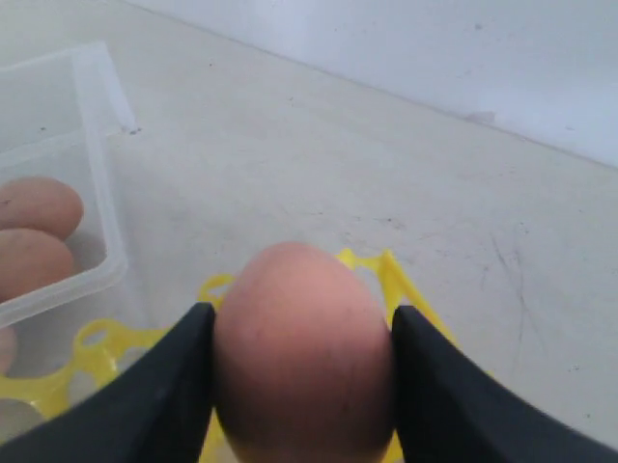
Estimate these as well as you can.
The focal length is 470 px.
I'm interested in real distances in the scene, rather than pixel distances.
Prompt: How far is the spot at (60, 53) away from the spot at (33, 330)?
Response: 20.4 centimetres

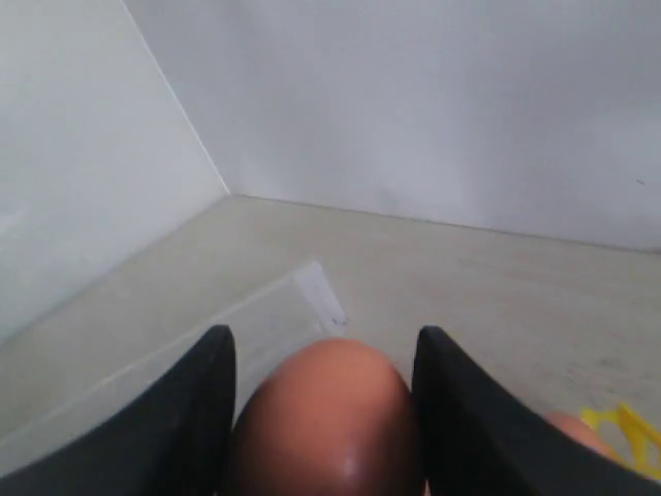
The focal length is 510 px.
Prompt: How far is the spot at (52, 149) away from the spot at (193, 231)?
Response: 26.8 centimetres

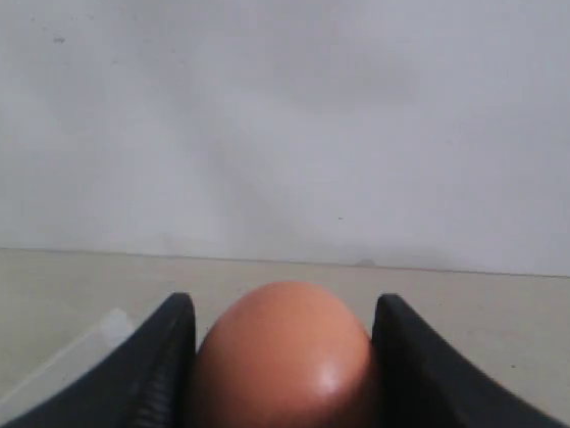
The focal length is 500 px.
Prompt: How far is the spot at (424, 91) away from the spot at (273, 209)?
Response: 23.0 centimetres

